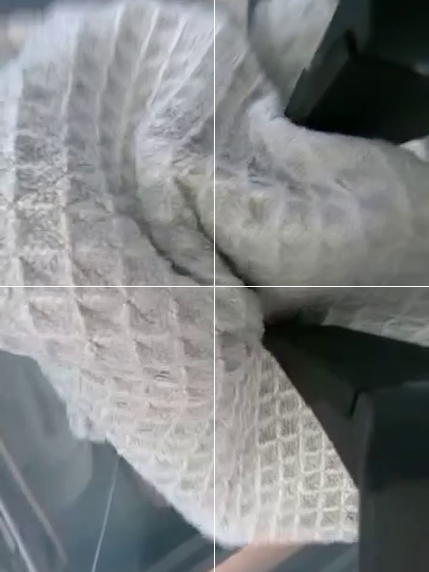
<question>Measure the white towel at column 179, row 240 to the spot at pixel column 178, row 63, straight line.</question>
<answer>39 millimetres</answer>
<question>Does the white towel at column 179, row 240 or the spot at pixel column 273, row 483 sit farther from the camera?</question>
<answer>the spot at pixel column 273, row 483</answer>
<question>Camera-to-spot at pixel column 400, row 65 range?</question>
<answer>60 millimetres</answer>
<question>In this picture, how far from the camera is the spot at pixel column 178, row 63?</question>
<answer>82 millimetres</answer>
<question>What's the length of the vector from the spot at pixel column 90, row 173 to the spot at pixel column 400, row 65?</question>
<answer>56 millimetres</answer>
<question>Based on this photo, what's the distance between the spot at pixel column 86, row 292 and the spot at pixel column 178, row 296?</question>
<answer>17 millimetres</answer>
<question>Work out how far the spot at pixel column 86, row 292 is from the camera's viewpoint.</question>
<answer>71 millimetres</answer>
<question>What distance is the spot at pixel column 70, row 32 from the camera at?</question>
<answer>79 millimetres</answer>
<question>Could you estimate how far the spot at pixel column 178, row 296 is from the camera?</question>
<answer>76 millimetres</answer>
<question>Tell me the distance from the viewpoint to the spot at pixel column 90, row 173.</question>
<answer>73 millimetres</answer>
